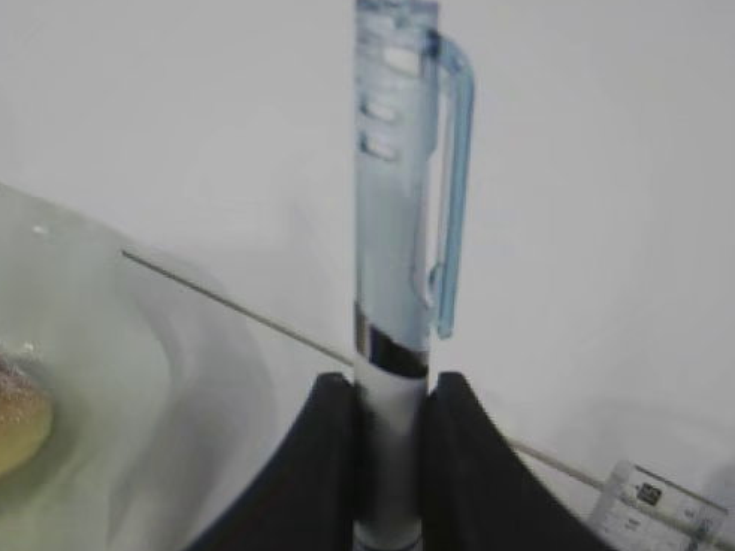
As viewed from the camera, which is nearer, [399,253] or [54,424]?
[399,253]

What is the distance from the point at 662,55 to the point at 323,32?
0.255m

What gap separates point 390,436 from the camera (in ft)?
0.357

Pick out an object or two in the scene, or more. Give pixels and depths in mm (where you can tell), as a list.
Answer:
- light-blue pen (401, 271): 102 mm
- clear ruler (658, 515)

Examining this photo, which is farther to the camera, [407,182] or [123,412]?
[123,412]

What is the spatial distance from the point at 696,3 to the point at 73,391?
1.811 ft

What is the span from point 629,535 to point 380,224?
139 millimetres

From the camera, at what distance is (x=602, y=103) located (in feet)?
1.642

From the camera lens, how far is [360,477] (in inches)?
4.41

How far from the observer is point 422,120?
0.094m

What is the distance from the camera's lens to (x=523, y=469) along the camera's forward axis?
88 mm

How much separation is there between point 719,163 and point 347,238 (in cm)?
26.0

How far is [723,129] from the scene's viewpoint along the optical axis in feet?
1.636

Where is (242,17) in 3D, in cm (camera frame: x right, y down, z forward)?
(-8.7, -18.1, 50.9)

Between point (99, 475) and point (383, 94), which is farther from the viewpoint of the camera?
point (99, 475)

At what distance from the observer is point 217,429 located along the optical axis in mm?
332

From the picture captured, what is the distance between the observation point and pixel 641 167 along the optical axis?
0.466 m

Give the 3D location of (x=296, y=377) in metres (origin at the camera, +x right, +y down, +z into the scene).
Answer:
(-0.033, 0.048, 0.351)
